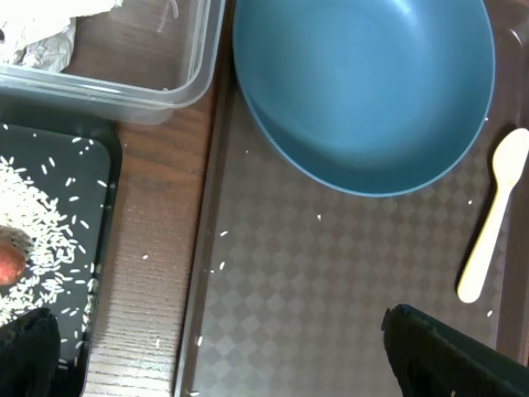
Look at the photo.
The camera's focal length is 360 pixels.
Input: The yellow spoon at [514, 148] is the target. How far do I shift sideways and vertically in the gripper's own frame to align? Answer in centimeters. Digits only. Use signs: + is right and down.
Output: (26.4, 2.6)
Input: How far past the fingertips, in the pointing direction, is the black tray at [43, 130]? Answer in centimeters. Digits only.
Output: 17.0
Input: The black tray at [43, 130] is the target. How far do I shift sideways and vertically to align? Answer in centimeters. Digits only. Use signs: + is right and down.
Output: (-12.0, -0.7)
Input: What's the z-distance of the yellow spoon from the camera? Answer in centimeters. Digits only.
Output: 31.6
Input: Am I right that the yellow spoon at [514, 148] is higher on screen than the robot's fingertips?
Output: yes
